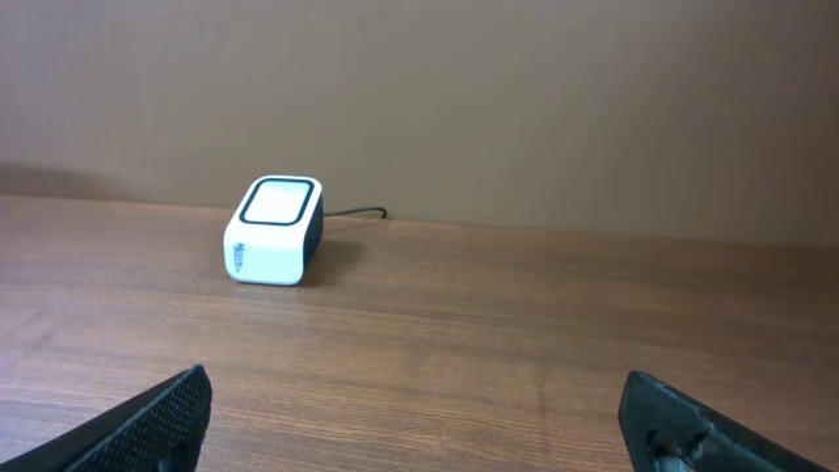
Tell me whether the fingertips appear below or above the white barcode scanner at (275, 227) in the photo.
below
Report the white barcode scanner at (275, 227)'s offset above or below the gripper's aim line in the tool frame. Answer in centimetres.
down: 11.0
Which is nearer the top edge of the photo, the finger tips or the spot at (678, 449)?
the finger tips
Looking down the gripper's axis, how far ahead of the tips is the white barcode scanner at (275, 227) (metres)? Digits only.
0.344
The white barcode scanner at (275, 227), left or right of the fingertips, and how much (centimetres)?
left: 15.2
